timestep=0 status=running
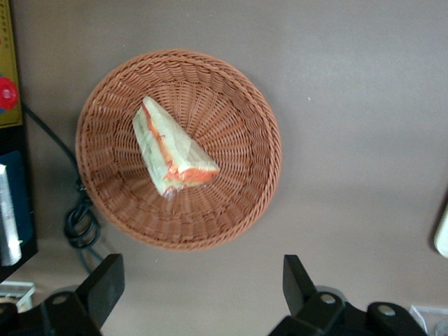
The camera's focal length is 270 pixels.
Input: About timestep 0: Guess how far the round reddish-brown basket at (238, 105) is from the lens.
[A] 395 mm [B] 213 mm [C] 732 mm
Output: [A]
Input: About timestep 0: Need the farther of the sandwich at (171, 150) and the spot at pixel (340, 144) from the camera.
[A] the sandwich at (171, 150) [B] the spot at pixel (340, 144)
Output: [B]
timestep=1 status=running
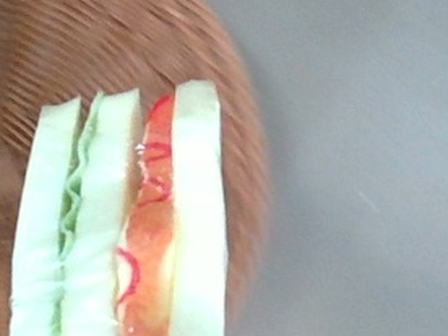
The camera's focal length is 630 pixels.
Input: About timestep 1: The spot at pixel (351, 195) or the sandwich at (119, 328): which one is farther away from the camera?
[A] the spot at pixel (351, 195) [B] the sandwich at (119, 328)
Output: [A]
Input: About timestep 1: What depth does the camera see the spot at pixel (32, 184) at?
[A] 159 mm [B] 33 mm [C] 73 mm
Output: [A]
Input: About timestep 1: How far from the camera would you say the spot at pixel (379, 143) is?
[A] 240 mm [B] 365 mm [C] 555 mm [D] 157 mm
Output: [B]
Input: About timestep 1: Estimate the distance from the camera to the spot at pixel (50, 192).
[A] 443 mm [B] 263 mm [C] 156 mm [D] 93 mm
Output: [C]
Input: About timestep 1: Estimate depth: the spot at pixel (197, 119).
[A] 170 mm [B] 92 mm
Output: [A]
